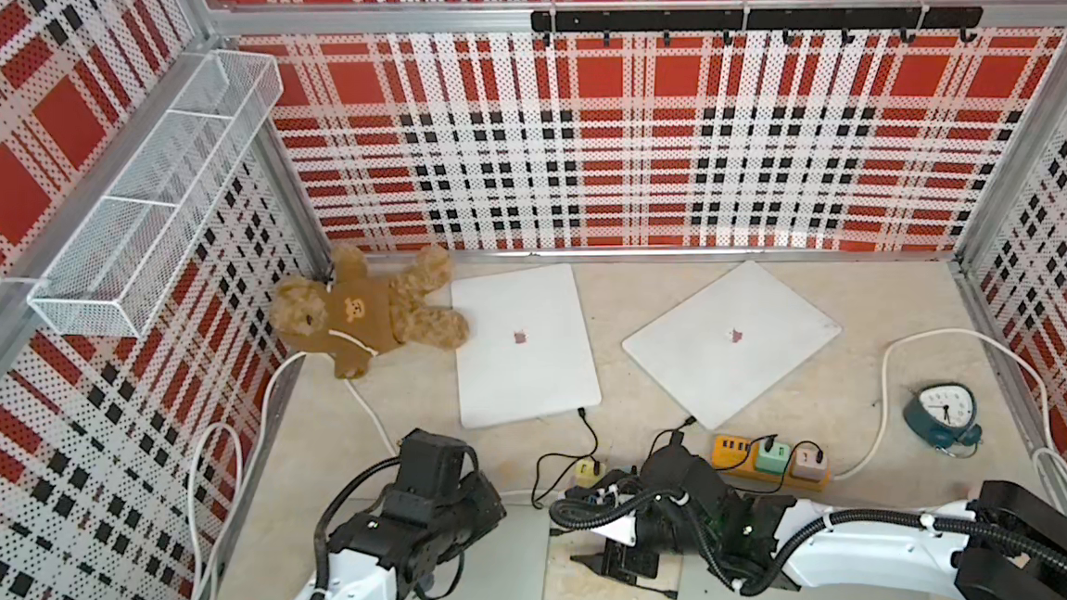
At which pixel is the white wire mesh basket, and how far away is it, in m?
(112, 275), 0.695 m
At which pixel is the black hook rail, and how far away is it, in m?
(667, 22), 0.897 m
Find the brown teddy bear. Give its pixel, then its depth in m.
(353, 314), 1.047 m
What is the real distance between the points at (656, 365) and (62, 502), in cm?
74.8
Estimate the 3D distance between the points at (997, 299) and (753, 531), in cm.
80.3
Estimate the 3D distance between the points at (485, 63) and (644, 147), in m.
0.286
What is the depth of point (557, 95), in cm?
103.4
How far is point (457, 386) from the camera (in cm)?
105.1
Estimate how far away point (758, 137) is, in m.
1.104
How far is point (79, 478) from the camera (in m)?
0.716
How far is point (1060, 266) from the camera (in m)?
1.028
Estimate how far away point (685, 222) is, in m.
1.263
